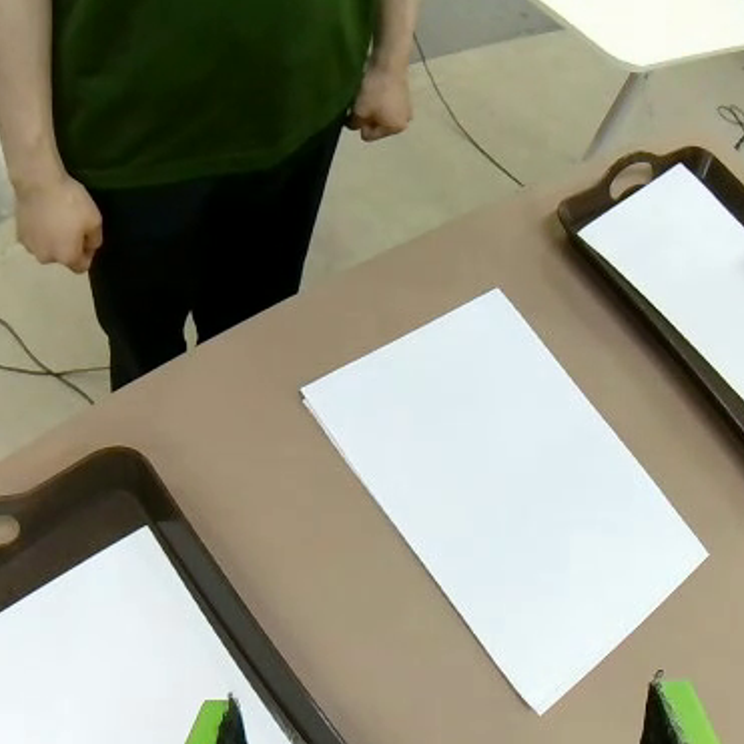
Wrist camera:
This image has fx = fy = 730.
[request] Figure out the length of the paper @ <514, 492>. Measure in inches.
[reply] 11.8 inches
